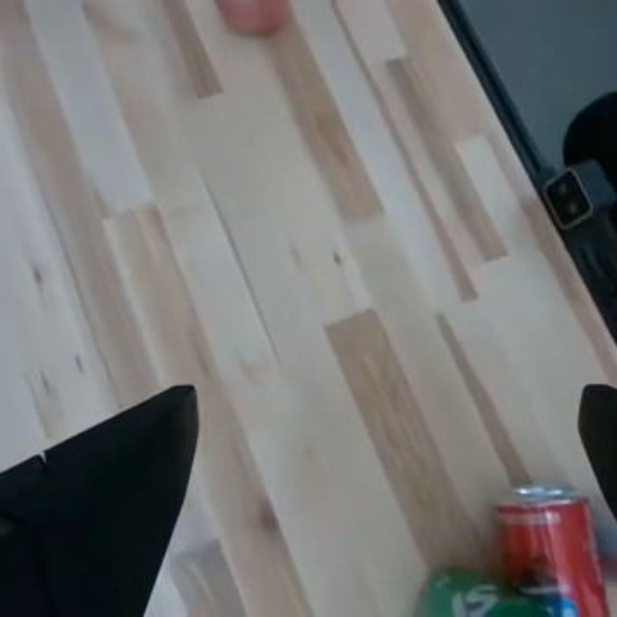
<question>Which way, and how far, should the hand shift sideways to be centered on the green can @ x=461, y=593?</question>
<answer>68 millimetres right</answer>
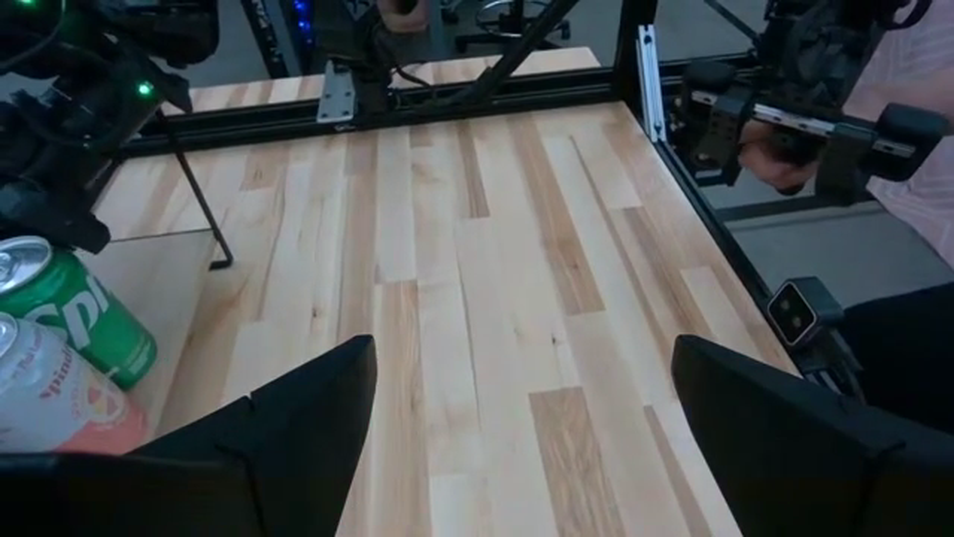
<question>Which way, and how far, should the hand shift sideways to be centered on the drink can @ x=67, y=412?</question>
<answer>247 millimetres left</answer>
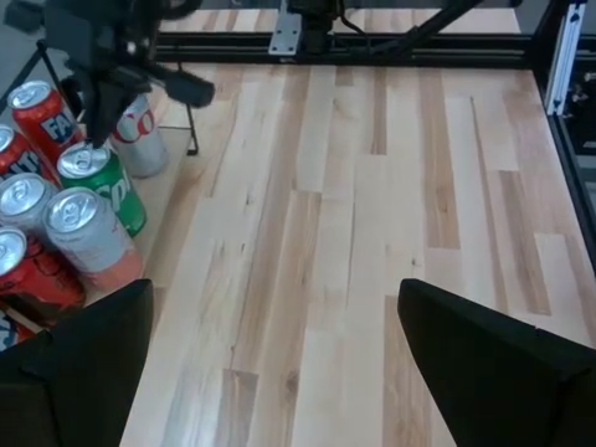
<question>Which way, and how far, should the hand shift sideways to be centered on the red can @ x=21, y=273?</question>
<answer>206 millimetres left</answer>
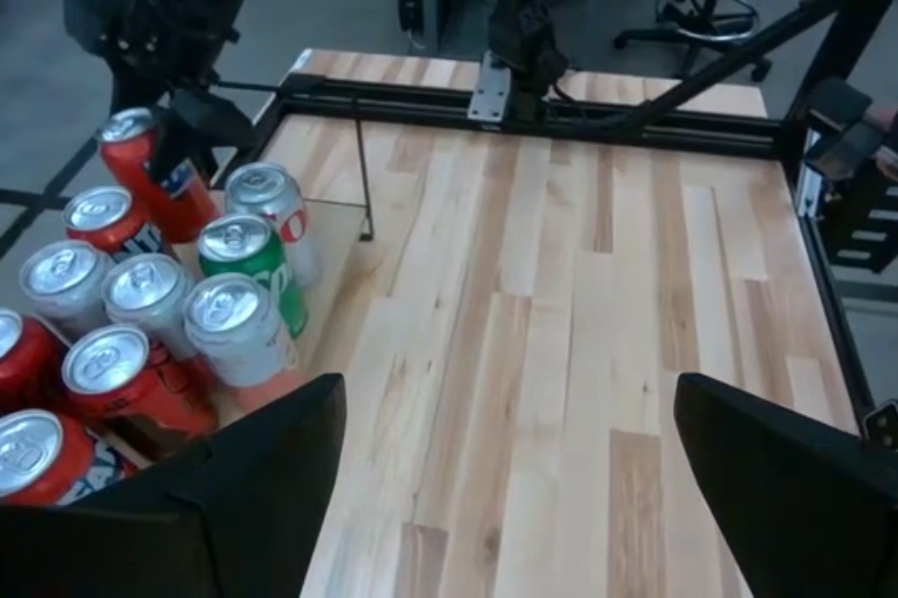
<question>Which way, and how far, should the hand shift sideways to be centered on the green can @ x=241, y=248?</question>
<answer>182 millimetres left</answer>
